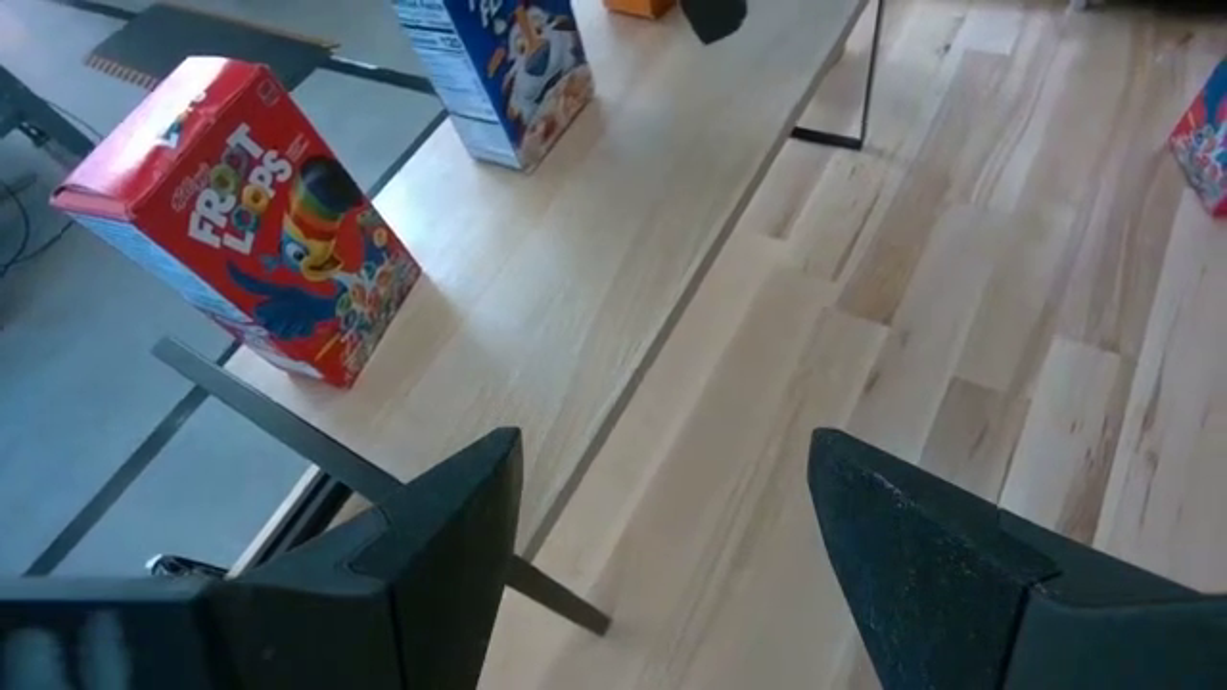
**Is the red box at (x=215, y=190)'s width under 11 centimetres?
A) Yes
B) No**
A

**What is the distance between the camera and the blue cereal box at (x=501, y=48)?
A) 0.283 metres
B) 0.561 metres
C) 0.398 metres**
A

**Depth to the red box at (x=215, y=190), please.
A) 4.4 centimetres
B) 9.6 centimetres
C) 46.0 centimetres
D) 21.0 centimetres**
D

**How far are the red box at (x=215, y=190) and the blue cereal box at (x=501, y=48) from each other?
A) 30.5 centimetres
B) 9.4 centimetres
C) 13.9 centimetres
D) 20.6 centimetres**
C

